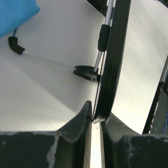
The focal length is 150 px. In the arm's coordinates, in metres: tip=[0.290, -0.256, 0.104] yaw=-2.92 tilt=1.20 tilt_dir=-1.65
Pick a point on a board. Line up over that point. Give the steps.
Board: pixel (113, 59)
Spot straight below the gripper: (54, 108)
Error right in the picture ≈ -0.047 m (measured in the arm's xy plane; from this camera angle, the point appears right of the landing spot)
Error up in the picture ≈ 0.012 m
Picture right, in the arm's axes = (cos(yaw), sin(yaw)) = (cos(-2.92), sin(-2.92)) = (-0.976, -0.220)
Picture up, in the arm's axes = (-sin(yaw), cos(yaw)) = (0.220, -0.976)
Move = error right × picture right + error up × picture up = -0.047 × (-0.976, -0.220) + 0.012 × (0.220, -0.976) = (0.049, -0.001) m
Target = tip + move = (0.290, -0.256) + (0.049, -0.001) = (0.339, -0.257) m
Length of the move = √(0.049² + (-0.001)²) = 0.049 m
Lined up already (within 0.02 m)? 0.049 ≥ 0.02, so no
